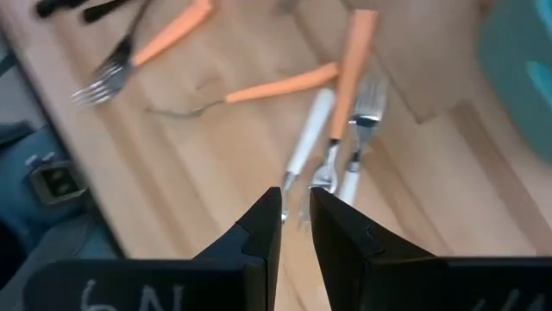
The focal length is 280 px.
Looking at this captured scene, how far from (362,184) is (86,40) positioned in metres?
0.353

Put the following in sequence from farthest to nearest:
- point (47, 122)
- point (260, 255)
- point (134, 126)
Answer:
point (47, 122), point (134, 126), point (260, 255)

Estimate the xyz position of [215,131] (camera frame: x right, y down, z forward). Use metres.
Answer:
(-0.062, -0.023, 0.294)

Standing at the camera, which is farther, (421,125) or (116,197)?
(116,197)

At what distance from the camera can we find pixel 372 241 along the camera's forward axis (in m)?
0.066

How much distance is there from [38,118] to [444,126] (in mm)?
475

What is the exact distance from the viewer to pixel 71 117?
35.1cm

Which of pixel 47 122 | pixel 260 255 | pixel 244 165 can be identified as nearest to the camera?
pixel 260 255

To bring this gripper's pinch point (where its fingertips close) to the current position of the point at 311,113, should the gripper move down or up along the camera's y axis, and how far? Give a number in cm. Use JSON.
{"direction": "up", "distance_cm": 5.5}

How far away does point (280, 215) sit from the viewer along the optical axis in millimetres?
87

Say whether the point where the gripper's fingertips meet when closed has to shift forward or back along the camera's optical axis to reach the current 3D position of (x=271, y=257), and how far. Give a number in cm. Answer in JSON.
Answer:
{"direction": "back", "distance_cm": 4.4}

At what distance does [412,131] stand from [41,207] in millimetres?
389

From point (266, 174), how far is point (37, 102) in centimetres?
32.8

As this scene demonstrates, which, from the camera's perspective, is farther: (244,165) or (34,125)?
(34,125)

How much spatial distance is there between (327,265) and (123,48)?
332 millimetres

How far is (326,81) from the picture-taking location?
249mm

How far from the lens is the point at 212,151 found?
298mm

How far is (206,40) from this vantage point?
28.5cm

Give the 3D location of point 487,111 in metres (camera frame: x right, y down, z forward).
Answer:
(0.169, -0.033, 0.221)

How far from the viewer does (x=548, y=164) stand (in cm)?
21.3

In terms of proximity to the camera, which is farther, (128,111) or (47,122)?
(47,122)

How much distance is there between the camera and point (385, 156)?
0.248 metres

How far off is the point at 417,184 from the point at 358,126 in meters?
0.071

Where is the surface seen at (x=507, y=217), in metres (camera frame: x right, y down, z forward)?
(0.189, 0.052, 0.225)

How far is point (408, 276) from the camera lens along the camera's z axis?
0.046 meters

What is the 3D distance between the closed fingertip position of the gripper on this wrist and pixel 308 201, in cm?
16.8

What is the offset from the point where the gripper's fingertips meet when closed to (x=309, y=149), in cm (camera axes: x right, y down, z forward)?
(2.1, -2.3, 15.3)
